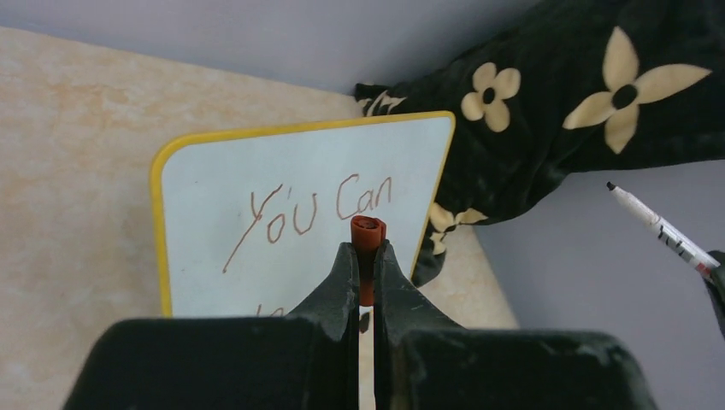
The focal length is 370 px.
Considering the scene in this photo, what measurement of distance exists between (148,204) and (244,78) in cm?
29.1

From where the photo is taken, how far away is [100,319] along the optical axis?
0.355m

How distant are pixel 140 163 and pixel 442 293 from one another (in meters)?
0.510

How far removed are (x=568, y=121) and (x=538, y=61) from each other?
10.1 cm

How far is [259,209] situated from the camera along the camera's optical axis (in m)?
0.285

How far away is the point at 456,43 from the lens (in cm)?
76.6

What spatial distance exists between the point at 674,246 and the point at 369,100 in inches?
25.32

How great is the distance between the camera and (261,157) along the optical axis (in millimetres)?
266

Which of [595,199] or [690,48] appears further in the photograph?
[595,199]

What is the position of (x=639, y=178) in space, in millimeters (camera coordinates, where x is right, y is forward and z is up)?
(478, 645, 46)

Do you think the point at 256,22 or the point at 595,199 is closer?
the point at 256,22

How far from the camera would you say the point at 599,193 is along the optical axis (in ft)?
2.272

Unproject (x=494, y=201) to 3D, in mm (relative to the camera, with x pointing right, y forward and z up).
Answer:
(216, 633, 7)

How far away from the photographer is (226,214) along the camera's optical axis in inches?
10.42

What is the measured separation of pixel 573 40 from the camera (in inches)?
20.39

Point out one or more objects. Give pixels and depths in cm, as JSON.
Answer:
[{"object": "orange pen cap", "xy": [369, 231], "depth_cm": 13.7}]

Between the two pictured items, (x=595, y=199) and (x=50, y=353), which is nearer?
(x=50, y=353)

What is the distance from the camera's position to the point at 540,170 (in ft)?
1.887
